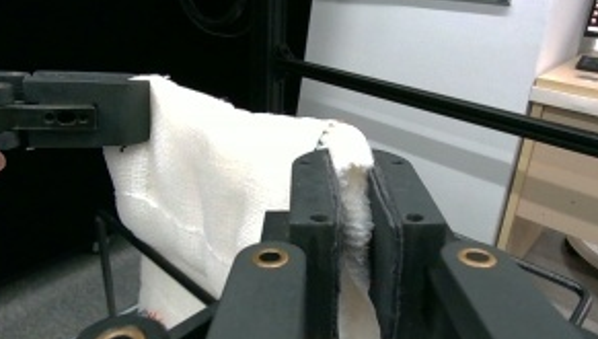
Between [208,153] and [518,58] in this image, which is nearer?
[208,153]

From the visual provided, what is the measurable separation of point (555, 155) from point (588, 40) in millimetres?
546

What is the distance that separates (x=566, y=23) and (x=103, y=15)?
1270mm

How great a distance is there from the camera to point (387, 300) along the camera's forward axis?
0.085 m

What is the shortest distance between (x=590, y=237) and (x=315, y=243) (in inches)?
55.15

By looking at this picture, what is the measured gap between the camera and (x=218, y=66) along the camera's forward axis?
1500 mm

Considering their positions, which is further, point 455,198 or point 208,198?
point 455,198

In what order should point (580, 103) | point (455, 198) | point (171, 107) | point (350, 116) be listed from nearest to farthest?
point (171, 107)
point (580, 103)
point (455, 198)
point (350, 116)

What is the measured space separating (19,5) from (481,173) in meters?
1.298

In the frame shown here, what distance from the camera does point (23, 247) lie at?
137.5 centimetres

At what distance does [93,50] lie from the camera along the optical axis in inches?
46.99

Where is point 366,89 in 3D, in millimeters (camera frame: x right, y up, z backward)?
(178, 210, -1161)

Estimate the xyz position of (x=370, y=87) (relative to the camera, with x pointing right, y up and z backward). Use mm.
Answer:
(187, 213, -1149)

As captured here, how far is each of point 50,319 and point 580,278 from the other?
1.757 metres

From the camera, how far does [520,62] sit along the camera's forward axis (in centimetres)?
116.0

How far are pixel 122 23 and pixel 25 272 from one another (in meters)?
0.834

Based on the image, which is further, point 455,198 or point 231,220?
point 455,198

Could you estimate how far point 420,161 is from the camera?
1.468 metres

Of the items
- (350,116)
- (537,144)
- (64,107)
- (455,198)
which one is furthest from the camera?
(350,116)

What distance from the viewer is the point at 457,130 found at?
134.6 centimetres

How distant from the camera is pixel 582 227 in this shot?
4.000 ft

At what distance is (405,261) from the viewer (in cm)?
8.0

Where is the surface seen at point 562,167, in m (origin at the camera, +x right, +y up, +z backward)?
(0.726, 0.006, -1.209)
